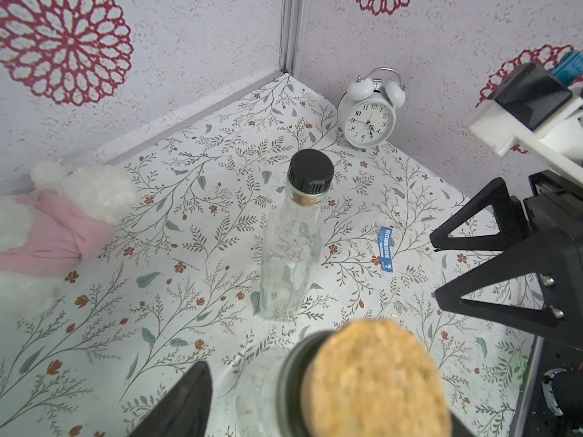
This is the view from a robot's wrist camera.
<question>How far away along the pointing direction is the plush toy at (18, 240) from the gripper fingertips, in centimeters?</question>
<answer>15.5</answer>
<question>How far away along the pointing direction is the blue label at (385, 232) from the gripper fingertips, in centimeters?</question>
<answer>34.3</answer>
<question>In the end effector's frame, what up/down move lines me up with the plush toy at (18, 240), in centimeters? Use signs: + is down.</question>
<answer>3.9</answer>
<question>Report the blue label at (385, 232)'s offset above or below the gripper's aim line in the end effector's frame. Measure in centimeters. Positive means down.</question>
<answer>13.3</answer>
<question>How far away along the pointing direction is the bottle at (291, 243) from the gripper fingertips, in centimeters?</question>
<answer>12.3</answer>
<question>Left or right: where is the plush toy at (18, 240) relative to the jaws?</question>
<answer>left</answer>
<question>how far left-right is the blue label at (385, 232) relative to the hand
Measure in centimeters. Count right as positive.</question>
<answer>14.4</answer>
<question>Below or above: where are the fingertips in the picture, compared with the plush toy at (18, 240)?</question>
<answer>below</answer>
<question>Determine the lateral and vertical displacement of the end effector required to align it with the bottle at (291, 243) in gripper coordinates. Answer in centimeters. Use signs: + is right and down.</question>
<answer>(-1.0, 2.3)</answer>
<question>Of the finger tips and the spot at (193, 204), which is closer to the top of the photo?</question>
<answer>the spot at (193, 204)</answer>
